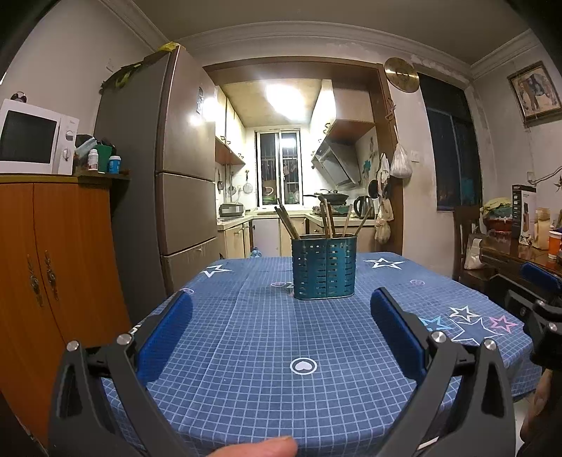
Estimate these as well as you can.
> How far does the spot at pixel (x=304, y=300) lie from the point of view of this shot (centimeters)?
47.5 cm
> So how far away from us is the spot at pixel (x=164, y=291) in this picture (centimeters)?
83.1 cm
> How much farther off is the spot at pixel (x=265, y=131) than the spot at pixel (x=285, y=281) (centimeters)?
290.7 cm
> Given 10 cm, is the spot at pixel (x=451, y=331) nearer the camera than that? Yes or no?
No
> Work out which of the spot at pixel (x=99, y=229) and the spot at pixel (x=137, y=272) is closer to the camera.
The spot at pixel (x=99, y=229)
